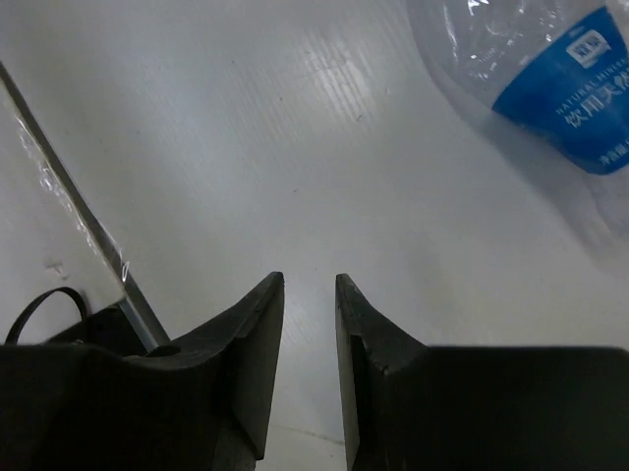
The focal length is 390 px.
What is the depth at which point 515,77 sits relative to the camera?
18.6 centimetres

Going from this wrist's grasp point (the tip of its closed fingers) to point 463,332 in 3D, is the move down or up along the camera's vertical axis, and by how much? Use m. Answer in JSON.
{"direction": "down", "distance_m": 0.048}

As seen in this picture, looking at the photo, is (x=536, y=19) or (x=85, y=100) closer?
(x=536, y=19)

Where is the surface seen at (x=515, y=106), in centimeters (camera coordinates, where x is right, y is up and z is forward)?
(9.6, 6.3, 19.0)

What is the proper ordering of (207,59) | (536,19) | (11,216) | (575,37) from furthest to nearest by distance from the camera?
1. (11,216)
2. (207,59)
3. (536,19)
4. (575,37)

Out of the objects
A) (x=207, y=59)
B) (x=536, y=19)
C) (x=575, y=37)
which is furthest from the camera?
(x=207, y=59)

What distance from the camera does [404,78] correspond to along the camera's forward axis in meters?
0.238

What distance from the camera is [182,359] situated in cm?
6.8

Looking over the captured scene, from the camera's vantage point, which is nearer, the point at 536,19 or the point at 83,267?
the point at 536,19

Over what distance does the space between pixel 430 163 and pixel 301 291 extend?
12.1cm

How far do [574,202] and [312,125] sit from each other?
172mm

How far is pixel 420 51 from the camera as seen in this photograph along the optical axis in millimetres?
235

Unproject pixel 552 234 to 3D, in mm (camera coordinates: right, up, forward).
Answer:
(146, -1, 243)

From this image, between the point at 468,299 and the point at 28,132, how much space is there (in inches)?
12.77

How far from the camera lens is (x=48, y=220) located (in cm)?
27.6

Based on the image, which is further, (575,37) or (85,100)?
(85,100)

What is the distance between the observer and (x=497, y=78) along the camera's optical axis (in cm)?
19.5

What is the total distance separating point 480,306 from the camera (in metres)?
0.255

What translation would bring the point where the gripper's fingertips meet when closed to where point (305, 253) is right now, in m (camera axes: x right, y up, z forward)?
(-0.006, 0.005, 0.113)

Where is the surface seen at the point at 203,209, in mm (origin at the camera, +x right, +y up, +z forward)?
(-82, 16, 265)

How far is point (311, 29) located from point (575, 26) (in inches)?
5.63

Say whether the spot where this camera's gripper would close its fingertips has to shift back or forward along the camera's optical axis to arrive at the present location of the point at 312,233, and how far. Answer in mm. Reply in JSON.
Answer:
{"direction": "forward", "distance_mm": 110}

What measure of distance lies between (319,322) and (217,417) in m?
0.208

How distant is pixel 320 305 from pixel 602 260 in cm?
18.4

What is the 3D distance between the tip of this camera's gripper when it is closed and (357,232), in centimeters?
11.2

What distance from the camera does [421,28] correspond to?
232 millimetres

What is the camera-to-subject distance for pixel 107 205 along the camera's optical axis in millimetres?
272
